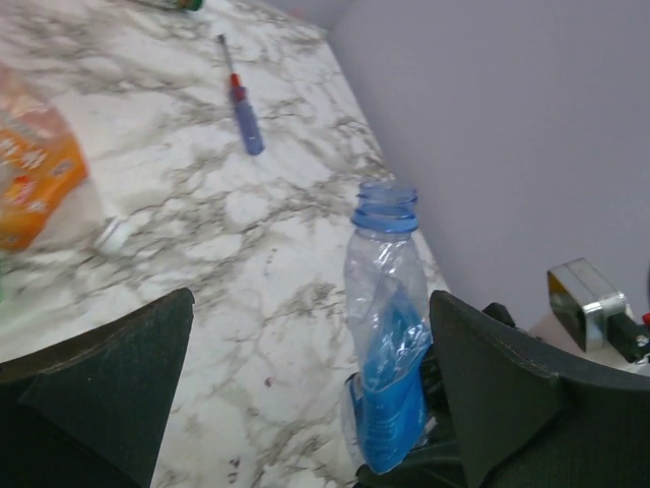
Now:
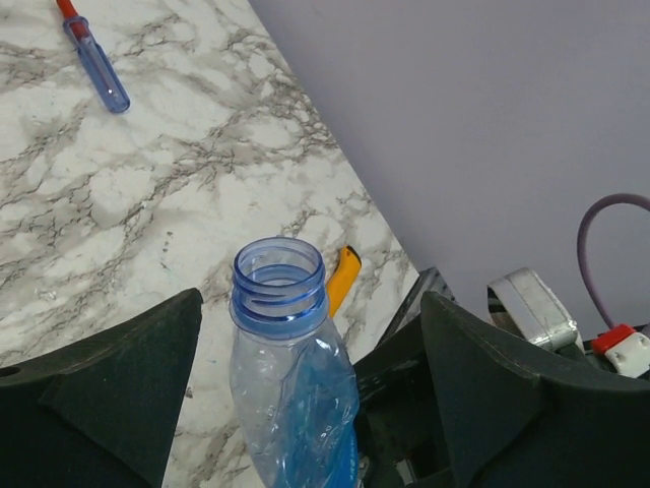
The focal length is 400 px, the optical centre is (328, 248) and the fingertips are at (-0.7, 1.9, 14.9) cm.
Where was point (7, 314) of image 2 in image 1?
[156, 273]
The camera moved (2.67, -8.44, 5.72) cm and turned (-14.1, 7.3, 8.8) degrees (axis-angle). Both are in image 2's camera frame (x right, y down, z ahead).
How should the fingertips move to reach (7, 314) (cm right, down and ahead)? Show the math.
In image 1: (156, 273)
Lens distortion: small
With the camera's turn undone = (156, 273) rotated by (14.1, -7.3, -8.8) degrees = (89, 205)
Parallax in y = 205 - 314 = -109 px
Pixels from centre = 205 - 248 = -43 px
Depth = (focal length × move down - pixels from centre × move ahead) / parallax = (400 × (-8.44) - (-43) × 5.72) / (-109) = (-3376 - (-245.96)) / (-109) = -3130.04 / (-109) = 28.7 cm
Right of the camera ≈ -23.4 cm
Down from the camera ≈ 4.8 cm
Offset = (right, down, depth) - fingertips = (-23.4, 4.8, 28.7) - (-0.7, 1.9, 14.9) = (-22.7, 2.9, 13.8) cm
Between the fingers? no
